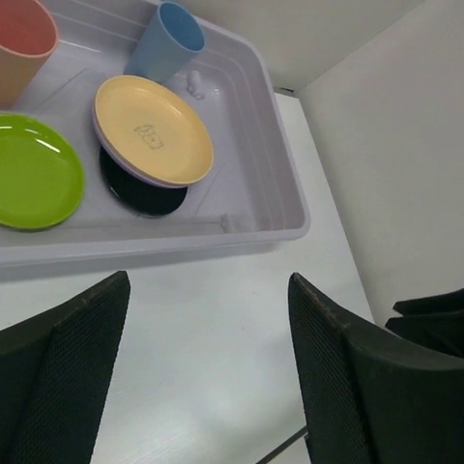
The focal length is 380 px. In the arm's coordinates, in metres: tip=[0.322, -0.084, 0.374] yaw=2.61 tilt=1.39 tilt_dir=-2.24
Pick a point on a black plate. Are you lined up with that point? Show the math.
Black plate: at (149, 200)
Going straight down, the gripper lands at: (4, 365)
Error right in the image ≈ 0.132 m
Error up in the image ≈ 0.243 m
Image right, in the arm's axes = (cos(yaw), sin(yaw)) = (cos(2.61), sin(2.61)) = (-0.862, 0.507)
Image up, in the arm's axes = (-sin(yaw), cos(yaw)) = (-0.507, -0.862)
Move = error right · image right + error up · image up = 0.132 · (-0.862, 0.507) + 0.243 · (-0.507, -0.862) = (-0.237, -0.143) m
New position = tip + move = (0.322, -0.084) + (-0.237, -0.143) = (0.085, -0.227) m
Length of the move = √((-0.237)² + (-0.143)²) = 0.277 m
Lined up (within 0.02 m)? 0.277 ≥ 0.02, so no
